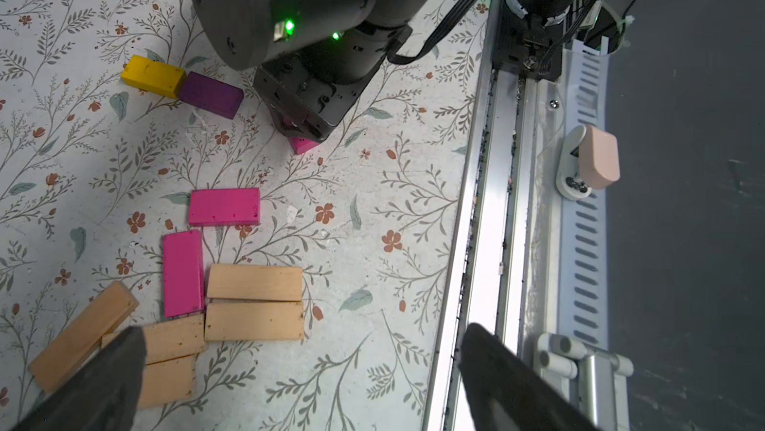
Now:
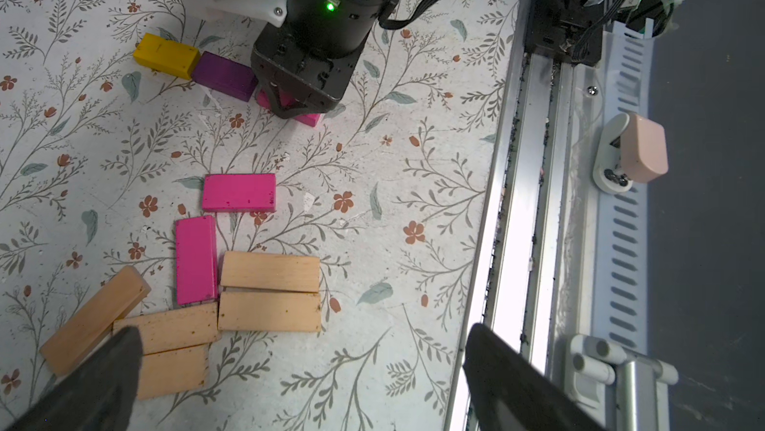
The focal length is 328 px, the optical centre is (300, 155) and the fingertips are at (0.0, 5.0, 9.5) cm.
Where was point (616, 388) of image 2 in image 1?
[578, 381]
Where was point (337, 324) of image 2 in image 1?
[320, 331]
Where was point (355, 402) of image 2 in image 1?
[337, 406]
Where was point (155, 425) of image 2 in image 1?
out of view
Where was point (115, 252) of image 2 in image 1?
[104, 268]
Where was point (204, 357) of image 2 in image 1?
[191, 367]
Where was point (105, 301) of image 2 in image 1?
[94, 316]
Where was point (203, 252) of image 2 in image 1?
[189, 266]
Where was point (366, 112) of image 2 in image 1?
[345, 127]
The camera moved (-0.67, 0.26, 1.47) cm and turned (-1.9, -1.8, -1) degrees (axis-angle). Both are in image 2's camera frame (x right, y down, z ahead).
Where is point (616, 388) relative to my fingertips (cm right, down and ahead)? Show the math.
Match in image 1: (578, 381)
Lens distortion: small
Corrected for the turn = (578, 381) rotated by (1.9, 1.8, 1) degrees = (586, 376)
Disparity in x = 586 - 616 = -30 px
Pixels from centre = 586 - 300 = 286 px
Depth = (focal length * move right - pixels from centre * move ahead) / disparity = (328 * (-0.67) - 286 * 1.47) / (-30) = (-219.76 - 420.42) / (-30) = -640.18 / (-30) = 21.3 cm
Right of the camera: about 20.7 cm
Down from the camera: about 14.3 cm
From the fingertips = (right, down, depth) - fingertips = (20.7, 14.3, 21.3) - (0.0, 5.0, 9.5) = (20.7, 9.3, 11.8) cm
Between the fingers? no
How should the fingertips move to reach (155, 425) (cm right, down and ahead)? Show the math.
Match in image 1: out of view, so can't triangulate
Depth: about 22.7 cm
Right of the camera: about -10.1 cm
Down from the camera: about 17.6 cm
From the fingertips = (right, down, depth) - fingertips = (-10.1, 17.6, 22.7) - (0.0, 5.0, 9.5) = (-10.1, 12.6, 13.2) cm
Between the fingers? no
